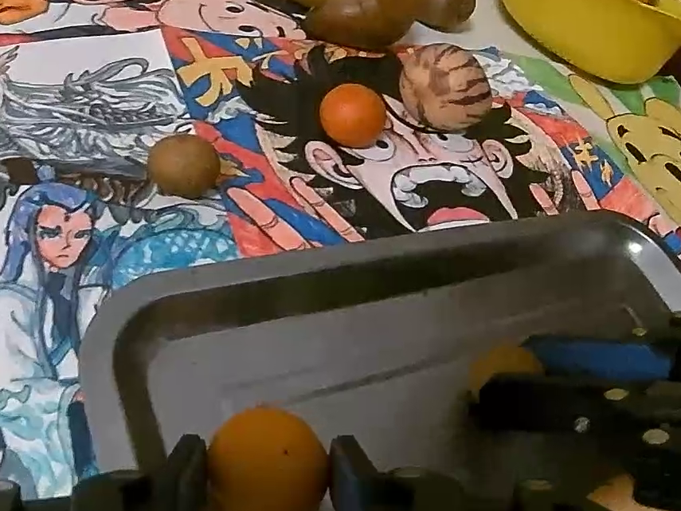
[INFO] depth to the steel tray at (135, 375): 19.0 centimeters.
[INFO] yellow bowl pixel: (581, 17)
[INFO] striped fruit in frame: Yes.
